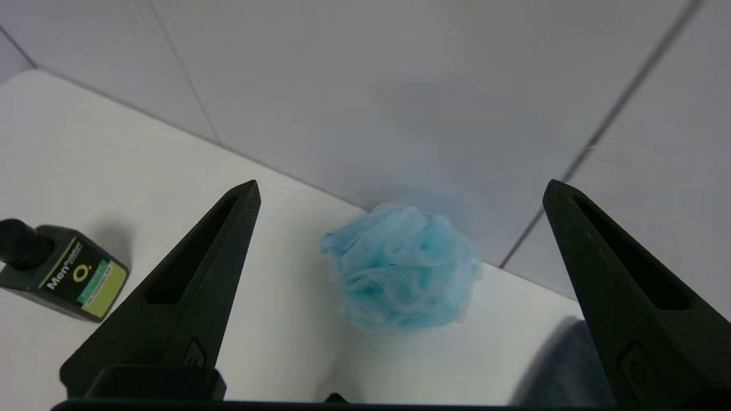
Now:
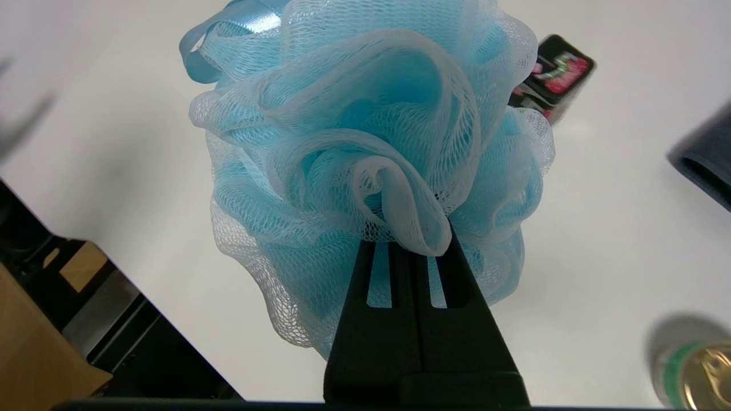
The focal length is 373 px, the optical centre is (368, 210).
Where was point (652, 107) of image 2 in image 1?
[459, 383]
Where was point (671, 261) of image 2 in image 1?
out of view
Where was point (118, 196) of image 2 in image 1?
out of view
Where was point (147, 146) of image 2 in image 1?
out of view
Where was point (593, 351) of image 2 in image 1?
out of view
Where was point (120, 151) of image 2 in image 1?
out of view
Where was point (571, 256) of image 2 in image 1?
out of view
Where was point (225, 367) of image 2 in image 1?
out of view
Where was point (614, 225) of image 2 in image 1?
out of view
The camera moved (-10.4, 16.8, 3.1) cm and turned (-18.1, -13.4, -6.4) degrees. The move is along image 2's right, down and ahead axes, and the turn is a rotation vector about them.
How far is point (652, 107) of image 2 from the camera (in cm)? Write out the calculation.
In image 1: (459, 383)
Lens distortion: small
Corrected for the turn = (459, 383) rotated by (18.1, 13.4, 6.4) degrees = (531, 275)
Disparity in y = 275 − 107 = 168 px
Pixels from centre = 275 − 210 = 65 px
Depth = (focal length × move down − pixels from centre × move ahead) / disparity = (373 × 16.8 − 65 × 3.1) / 168 = (6266.4 − 201.5) / 168 = 6064.9 / 168 = 36.1 cm
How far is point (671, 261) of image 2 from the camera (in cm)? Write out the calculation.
In image 1: out of view, so can't triangulate
Depth ≈ 31.2 cm
